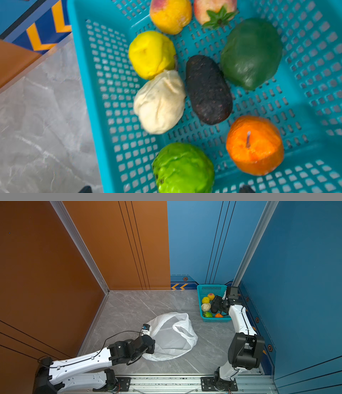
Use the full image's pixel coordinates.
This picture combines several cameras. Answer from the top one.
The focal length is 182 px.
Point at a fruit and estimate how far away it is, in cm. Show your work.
Position in the image: (208, 89)
Endpoints: (195, 55), (220, 122)
Size in the image = √((220 - 195)² + (122 - 55)²) = 72 px
Real size ≈ 8.6 cm
Distance = focal length · real size / size in the image = 182 · 8.6 / 72 = 21.7 cm
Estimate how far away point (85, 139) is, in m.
0.356
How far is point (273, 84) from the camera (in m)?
0.239
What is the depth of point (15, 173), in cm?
42.3
